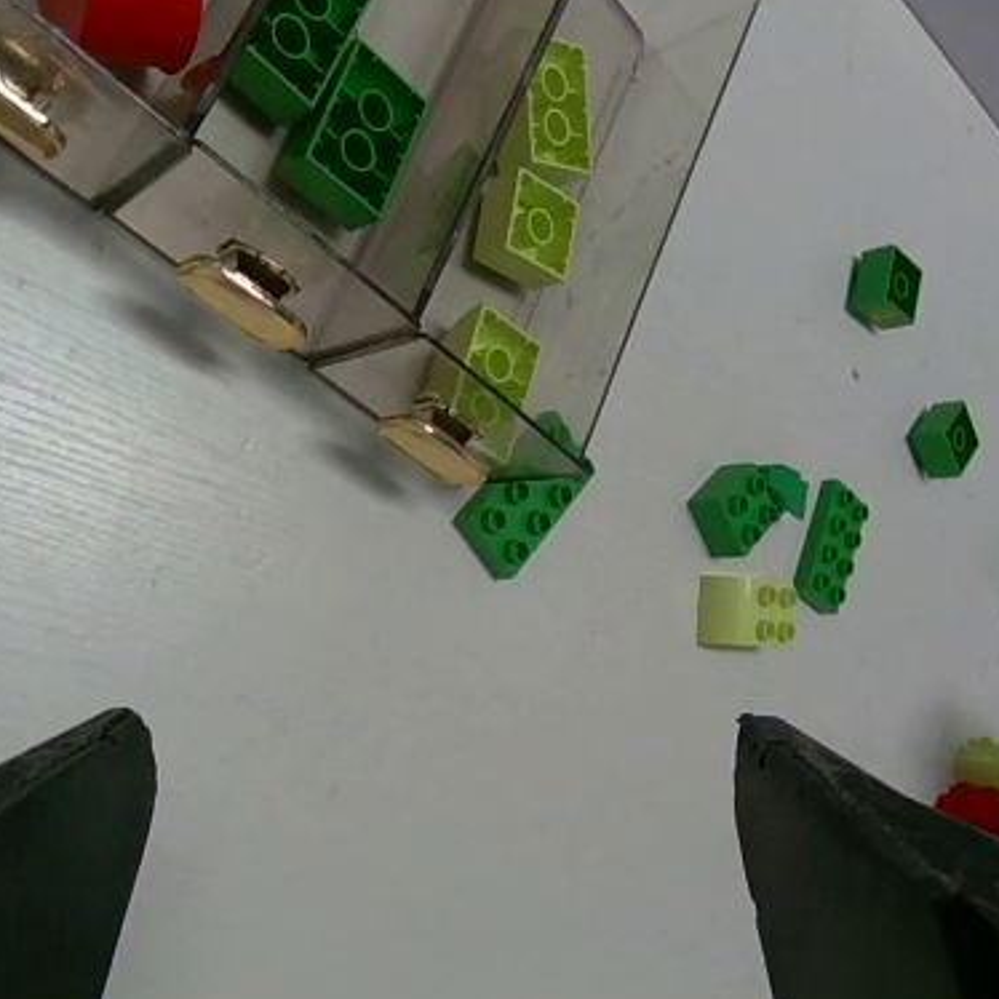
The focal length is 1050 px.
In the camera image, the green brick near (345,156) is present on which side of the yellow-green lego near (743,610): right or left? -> Left.
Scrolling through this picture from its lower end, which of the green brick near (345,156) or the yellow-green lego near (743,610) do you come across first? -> The yellow-green lego.
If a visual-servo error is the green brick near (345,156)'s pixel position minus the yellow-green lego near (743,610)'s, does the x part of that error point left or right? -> Left.
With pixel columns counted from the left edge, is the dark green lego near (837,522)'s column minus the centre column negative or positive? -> Positive.
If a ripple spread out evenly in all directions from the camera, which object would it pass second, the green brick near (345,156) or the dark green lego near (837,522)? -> The dark green lego.
